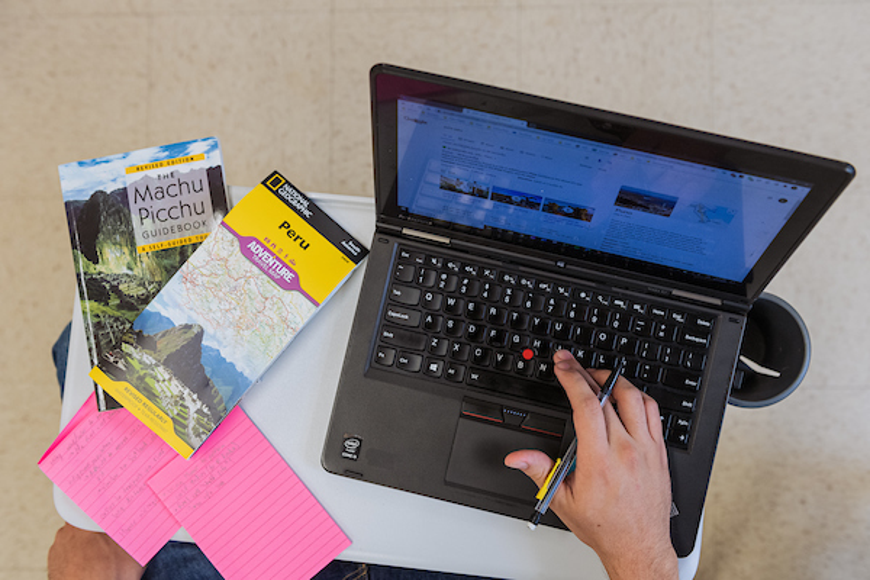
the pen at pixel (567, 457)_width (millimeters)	9
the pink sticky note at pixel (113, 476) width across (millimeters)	90
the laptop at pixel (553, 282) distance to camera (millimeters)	556
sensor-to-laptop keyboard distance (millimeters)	553
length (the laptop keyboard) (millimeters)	260
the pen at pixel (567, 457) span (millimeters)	145
